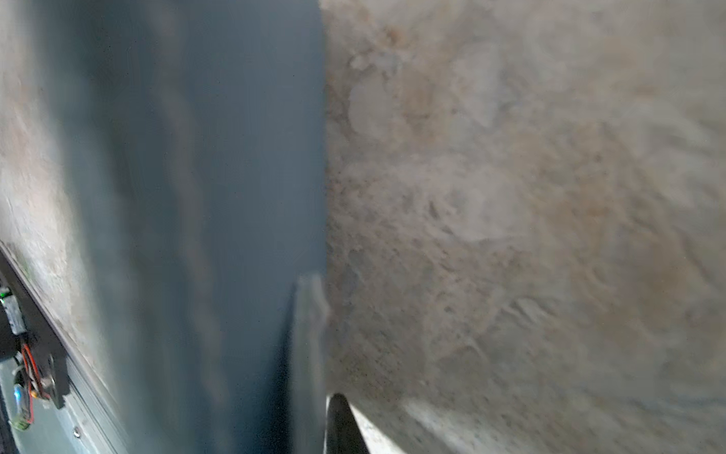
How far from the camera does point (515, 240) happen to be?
72mm

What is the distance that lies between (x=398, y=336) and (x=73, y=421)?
35.4 centimetres

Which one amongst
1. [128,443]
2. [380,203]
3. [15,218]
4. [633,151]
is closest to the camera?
[633,151]

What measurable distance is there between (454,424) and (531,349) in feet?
0.09

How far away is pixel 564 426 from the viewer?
7.5 cm

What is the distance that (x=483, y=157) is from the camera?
0.232 feet

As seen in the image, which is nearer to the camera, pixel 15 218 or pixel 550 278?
pixel 550 278

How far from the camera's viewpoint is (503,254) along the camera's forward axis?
0.07m

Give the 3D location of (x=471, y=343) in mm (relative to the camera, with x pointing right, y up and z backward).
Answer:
(23, -24, -81)

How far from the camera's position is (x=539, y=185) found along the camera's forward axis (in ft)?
0.22

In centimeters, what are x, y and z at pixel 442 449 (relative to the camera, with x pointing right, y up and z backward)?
(1.9, -5.1, -9.1)

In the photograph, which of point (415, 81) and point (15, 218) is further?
point (15, 218)

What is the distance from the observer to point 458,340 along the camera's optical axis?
8.2 cm

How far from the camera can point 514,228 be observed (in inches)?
2.80

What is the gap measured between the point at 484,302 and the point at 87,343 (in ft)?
0.92

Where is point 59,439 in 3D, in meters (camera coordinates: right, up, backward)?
(-0.329, -0.215, -0.328)

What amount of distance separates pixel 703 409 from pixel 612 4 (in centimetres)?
6.0

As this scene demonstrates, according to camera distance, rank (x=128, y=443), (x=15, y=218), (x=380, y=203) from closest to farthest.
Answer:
(x=380, y=203) < (x=128, y=443) < (x=15, y=218)

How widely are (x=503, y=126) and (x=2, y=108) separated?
0.35 metres

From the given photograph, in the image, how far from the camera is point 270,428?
66mm

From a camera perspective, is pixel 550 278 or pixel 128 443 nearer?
pixel 550 278

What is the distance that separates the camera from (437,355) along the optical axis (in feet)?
0.28

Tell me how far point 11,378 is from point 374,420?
1.344 ft
